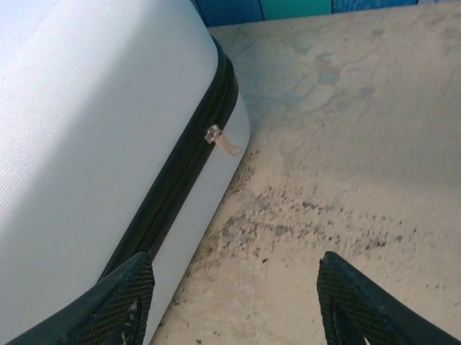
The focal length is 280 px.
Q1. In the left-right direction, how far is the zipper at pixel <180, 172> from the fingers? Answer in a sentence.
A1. My estimate is 3.9 centimetres to the left.

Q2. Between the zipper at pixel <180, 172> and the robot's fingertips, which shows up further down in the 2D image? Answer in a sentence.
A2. In the 2D image, the robot's fingertips appear further down.

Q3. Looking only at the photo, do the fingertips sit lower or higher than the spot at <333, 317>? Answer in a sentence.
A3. In the photo, the fingertips appear higher than the spot at <333, 317>.

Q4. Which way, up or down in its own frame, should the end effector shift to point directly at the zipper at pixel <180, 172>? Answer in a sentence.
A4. It's down.

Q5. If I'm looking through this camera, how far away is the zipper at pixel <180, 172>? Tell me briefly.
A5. Around 20.3 centimetres.

